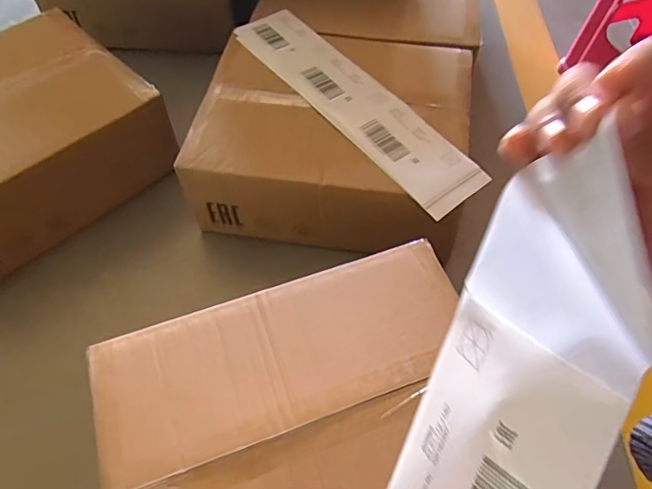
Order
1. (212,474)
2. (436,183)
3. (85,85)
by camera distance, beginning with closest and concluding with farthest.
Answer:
1. (212,474)
2. (436,183)
3. (85,85)

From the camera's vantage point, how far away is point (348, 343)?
0.513 metres

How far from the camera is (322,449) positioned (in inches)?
18.29

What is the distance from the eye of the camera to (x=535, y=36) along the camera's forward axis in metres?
1.052

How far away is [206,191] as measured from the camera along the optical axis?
0.700m

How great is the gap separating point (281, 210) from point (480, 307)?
0.487 metres

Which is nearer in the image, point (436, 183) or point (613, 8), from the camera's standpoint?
point (436, 183)

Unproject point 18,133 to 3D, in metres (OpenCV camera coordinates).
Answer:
(-0.412, -0.149, 0.682)

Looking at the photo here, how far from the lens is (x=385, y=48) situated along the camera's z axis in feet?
2.514

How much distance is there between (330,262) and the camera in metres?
0.788

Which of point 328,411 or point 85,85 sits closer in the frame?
point 328,411

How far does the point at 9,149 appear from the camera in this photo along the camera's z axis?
0.673 meters

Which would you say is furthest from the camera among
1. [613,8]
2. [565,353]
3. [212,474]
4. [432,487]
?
[613,8]

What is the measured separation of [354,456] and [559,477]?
0.275 meters

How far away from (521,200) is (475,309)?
0.198 feet

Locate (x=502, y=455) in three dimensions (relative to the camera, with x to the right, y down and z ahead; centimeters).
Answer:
(8.3, 9.9, 23.2)

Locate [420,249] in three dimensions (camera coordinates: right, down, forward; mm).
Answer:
(113, 6, 591)

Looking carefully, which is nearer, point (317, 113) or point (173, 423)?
point (173, 423)

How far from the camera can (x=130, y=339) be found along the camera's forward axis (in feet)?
1.764

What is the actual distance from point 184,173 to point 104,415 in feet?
1.056

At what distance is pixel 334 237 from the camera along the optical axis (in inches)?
29.94

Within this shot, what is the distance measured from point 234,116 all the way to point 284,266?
24.6 centimetres

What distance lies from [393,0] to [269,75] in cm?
29.9
